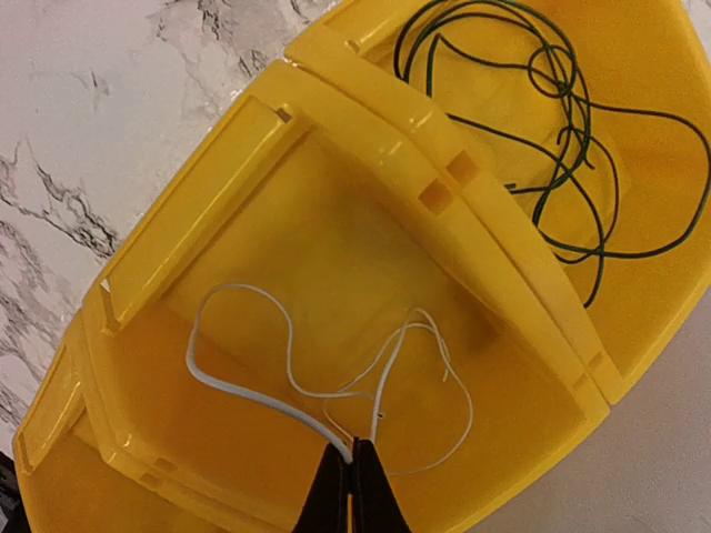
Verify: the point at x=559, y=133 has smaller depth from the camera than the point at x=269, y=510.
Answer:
no
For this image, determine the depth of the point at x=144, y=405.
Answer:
107 millimetres
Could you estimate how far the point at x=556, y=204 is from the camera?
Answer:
173 millimetres
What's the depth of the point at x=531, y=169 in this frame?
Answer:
167 millimetres
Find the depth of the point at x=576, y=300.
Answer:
103 millimetres
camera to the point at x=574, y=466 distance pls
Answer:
174 millimetres
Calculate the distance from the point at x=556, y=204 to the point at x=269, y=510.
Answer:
186 millimetres
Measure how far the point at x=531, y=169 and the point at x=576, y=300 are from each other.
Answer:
88 millimetres
